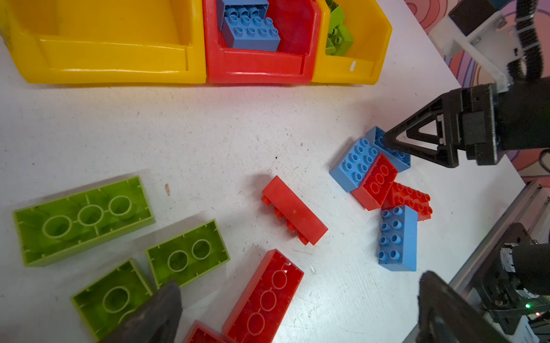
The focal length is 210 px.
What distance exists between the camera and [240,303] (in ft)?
0.533

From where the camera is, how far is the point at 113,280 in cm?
13.6

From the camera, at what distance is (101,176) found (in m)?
0.170

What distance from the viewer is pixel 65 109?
0.178m

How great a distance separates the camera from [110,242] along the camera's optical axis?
158mm

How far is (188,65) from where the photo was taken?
0.619 feet

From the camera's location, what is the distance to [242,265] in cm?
18.3

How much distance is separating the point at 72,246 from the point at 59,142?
0.081 m

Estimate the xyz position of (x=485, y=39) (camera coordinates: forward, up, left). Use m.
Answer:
(0.184, 0.112, -0.191)

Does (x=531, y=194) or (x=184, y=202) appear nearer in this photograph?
(x=184, y=202)

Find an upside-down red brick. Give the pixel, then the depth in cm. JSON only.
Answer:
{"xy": [264, 301], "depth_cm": 16.1}

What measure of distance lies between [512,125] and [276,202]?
21.8 centimetres

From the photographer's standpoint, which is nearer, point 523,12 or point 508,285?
point 523,12

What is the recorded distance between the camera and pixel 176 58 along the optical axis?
0.185 m

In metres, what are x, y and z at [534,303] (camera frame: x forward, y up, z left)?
(0.278, -0.172, -0.360)

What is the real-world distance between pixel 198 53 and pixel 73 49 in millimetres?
83

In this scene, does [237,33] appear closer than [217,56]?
No

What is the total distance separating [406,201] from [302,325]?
179 millimetres
